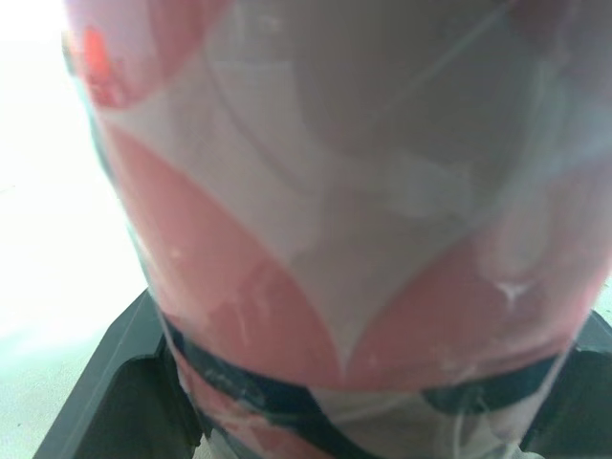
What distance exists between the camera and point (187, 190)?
5.1 centimetres

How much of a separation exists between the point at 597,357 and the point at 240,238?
5.9cm

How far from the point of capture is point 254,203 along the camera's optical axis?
4.9 centimetres

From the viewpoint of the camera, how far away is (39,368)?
0.10 metres

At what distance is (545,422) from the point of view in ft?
0.21

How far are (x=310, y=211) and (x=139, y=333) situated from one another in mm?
38

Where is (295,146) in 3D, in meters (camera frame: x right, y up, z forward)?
(-0.002, 0.010, 0.046)

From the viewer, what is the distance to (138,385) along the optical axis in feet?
0.20

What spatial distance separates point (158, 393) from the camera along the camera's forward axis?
64 mm

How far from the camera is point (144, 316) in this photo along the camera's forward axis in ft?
0.22

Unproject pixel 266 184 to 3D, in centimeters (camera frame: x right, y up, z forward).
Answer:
(-0.5, 0.6, 4.8)

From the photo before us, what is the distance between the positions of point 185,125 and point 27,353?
96 mm

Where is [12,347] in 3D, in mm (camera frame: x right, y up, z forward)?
(-83, -33, 105)

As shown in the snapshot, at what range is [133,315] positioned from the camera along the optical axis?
6.7cm

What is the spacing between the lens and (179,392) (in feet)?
0.22

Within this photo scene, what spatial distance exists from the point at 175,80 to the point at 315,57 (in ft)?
0.06

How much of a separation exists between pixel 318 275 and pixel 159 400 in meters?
0.04
